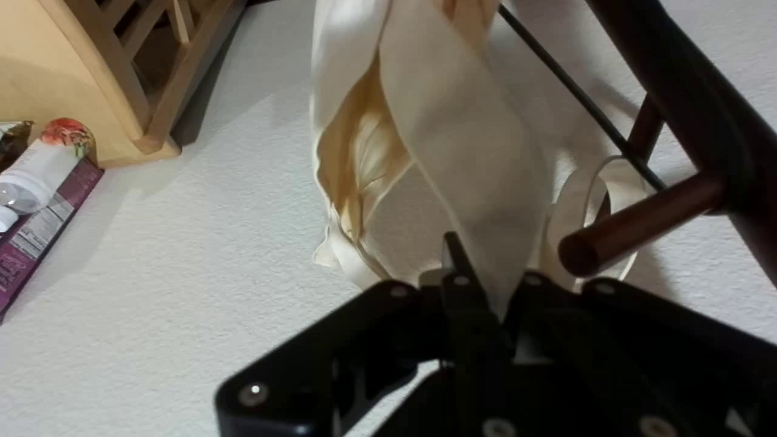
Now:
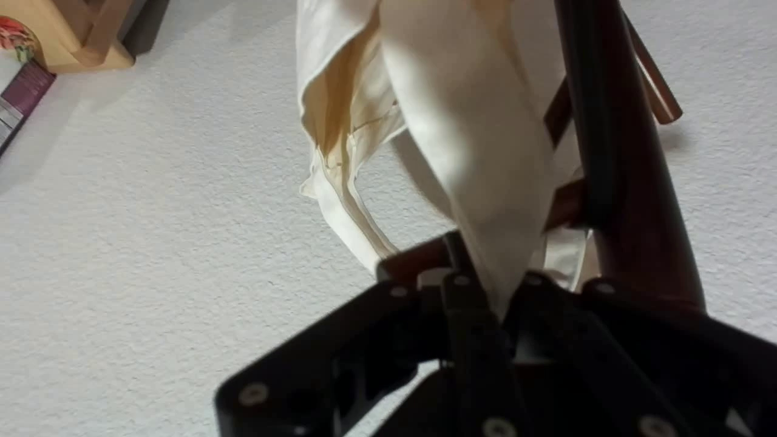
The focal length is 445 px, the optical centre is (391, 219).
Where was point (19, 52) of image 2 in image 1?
[77, 148]
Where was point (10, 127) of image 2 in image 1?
[61, 220]
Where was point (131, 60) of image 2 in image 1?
[178, 151]
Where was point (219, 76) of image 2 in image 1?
[265, 156]
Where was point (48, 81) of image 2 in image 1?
[98, 176]
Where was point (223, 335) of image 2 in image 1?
hidden
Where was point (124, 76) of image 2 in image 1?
[171, 165]
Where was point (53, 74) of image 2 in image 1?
[102, 169]
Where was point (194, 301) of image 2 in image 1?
hidden
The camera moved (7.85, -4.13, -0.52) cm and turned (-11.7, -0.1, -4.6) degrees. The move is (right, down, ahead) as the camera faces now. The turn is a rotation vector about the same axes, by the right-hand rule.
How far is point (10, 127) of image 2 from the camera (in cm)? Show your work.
In image 1: (61, 220)
Lens distortion: small
With the camera's turn undone = (61, 220) rotated by (11.7, 0.1, 4.6) degrees = (58, 101)
Parallax in x = 58 − 10 = 48 px
Pixels from centre = 58 − 391 = -333 px
Depth = (focal length × move right − pixels from centre × move ahead) / parallax = (445 × 7.85 − (-333) × (-0.52)) / 48 = (3493.25 − 173.16) / 48 = 3320.09 / 48 = 69.2 cm
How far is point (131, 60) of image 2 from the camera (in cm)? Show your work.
In image 1: (178, 151)
Lens distortion: small
With the camera's turn undone = (178, 151) rotated by (11.7, 0.1, 4.6) degrees = (177, 35)
Parallax in x = 177 − 131 = 46 px
Pixels from centre = 177 − 391 = -214 px
Depth = (focal length × move right − pixels from centre × move ahead) / parallax = (445 × 7.85 − (-214) × (-0.52)) / 46 = (3493.25 − 111.28) / 46 = 3381.97 / 46 = 73.5 cm
